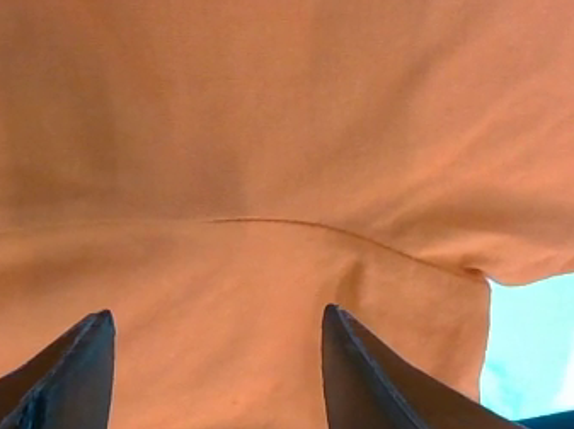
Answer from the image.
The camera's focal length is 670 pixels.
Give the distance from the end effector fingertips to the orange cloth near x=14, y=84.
0.073m.
